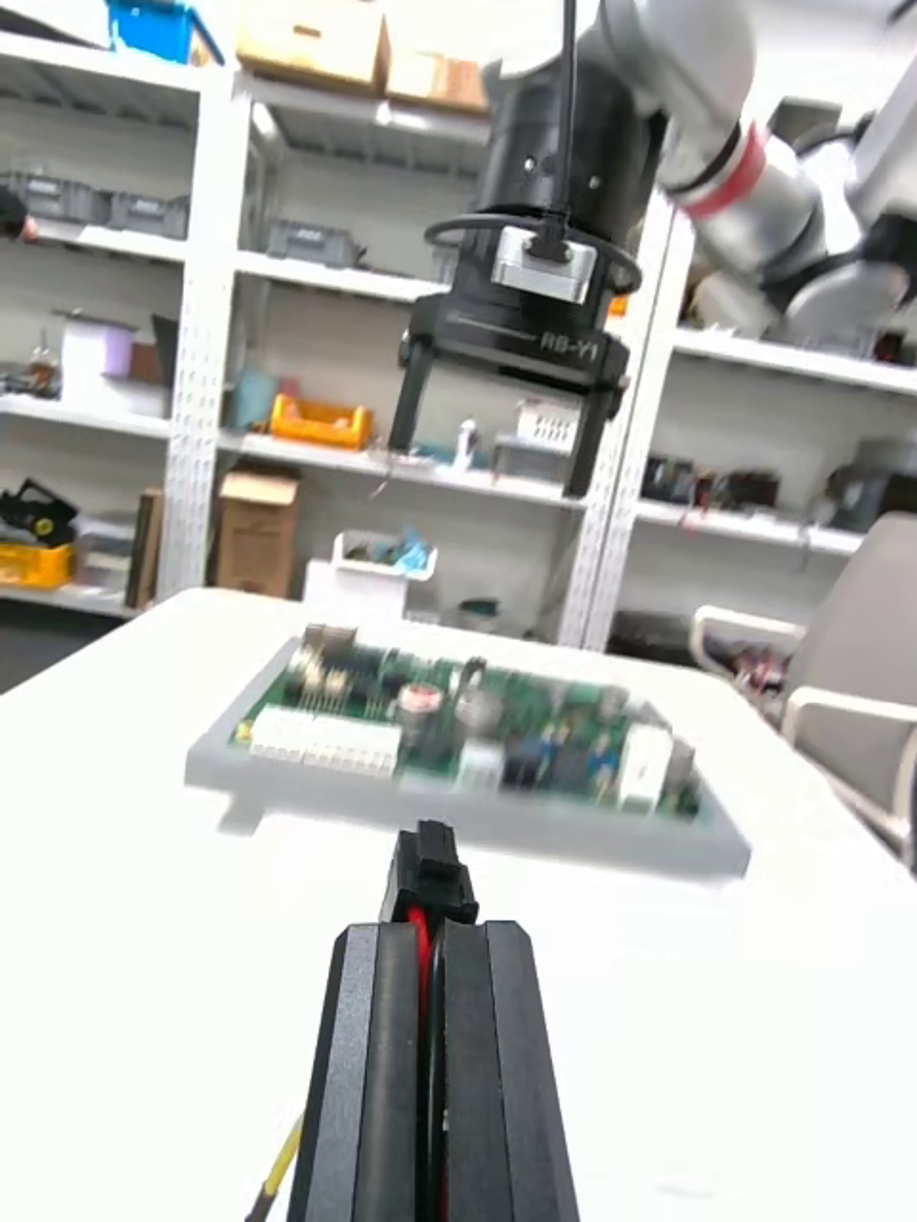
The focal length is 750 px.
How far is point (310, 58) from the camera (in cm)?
210.7
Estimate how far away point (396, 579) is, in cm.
258.3
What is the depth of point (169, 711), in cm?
61.9
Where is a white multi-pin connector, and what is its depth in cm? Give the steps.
Pixel: (295, 736)
Endpoints: (252, 729), (395, 753)
Apparent span = √((395 - 252)² + (753 - 729)²) = 145 px
Actual span ≈ 5.1 cm
Depth = focal length · actual span / apparent span = 750 · 5.1 / 145 = 26.4 cm
